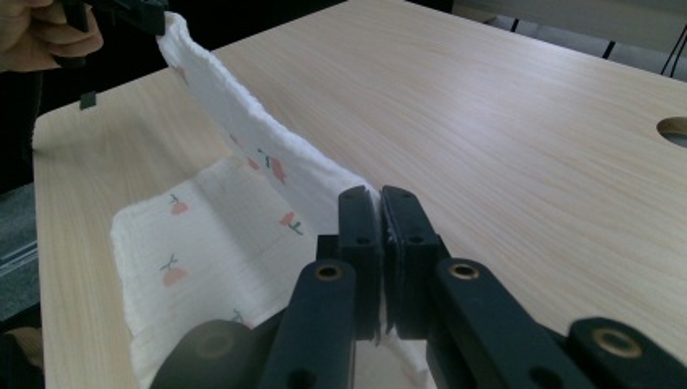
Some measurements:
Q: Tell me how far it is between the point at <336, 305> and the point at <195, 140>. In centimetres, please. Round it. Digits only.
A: 38
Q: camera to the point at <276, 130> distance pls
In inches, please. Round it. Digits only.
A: 7
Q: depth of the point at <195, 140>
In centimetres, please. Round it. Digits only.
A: 39
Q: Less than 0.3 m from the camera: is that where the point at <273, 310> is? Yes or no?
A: Yes.
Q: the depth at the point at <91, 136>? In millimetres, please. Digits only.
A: 426
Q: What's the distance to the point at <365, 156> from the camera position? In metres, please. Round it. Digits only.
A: 0.33
